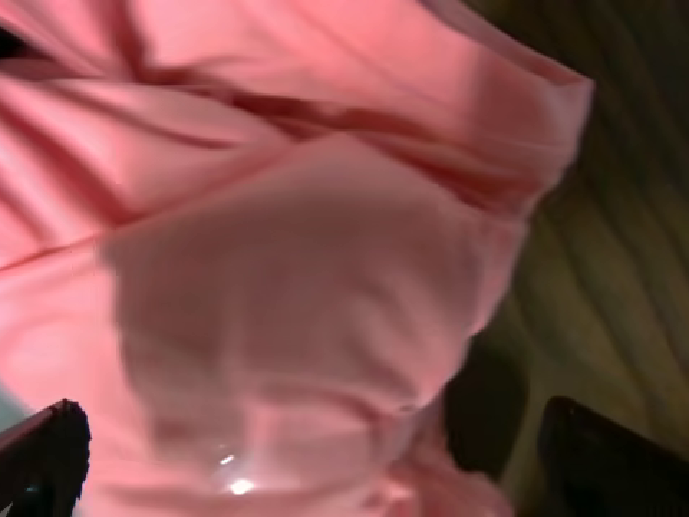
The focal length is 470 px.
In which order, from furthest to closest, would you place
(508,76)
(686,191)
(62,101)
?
(686,191), (508,76), (62,101)

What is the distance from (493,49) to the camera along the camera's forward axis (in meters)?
0.105

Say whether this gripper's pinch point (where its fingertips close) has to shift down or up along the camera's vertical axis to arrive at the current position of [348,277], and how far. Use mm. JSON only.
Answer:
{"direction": "up", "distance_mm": 30}

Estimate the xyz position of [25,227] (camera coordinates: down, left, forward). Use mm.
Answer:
(-6, 64, 87)

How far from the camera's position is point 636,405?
168 millimetres

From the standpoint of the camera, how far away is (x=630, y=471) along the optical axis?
73mm

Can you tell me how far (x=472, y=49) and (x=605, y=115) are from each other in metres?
0.060

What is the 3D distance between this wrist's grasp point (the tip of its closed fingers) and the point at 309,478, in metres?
0.027

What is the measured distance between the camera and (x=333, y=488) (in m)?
0.114

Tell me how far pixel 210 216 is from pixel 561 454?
0.080 metres

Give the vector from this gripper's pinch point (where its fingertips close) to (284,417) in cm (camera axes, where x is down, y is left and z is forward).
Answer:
(0.3, 0.5, 1.3)

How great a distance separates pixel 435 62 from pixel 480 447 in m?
0.130

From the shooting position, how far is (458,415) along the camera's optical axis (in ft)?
0.532

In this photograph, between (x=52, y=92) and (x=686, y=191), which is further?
(x=686, y=191)

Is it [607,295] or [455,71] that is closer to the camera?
[455,71]

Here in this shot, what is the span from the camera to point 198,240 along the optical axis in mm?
88

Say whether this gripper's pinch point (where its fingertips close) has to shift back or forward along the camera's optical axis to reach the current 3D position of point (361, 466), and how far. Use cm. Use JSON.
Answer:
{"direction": "forward", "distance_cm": 2.1}

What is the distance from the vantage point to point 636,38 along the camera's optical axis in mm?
133

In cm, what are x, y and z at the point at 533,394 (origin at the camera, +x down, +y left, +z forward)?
(4.6, -6.3, 16.2)

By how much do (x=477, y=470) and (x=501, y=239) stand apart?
96 mm

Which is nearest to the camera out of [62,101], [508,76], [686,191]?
[62,101]

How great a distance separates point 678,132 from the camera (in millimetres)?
142

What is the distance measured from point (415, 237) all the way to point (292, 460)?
0.202 ft

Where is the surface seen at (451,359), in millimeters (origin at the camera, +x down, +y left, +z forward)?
(23, -24, 111)

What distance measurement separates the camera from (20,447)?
70 mm

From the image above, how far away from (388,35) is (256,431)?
0.092m

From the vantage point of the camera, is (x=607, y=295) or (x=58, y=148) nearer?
(x=58, y=148)
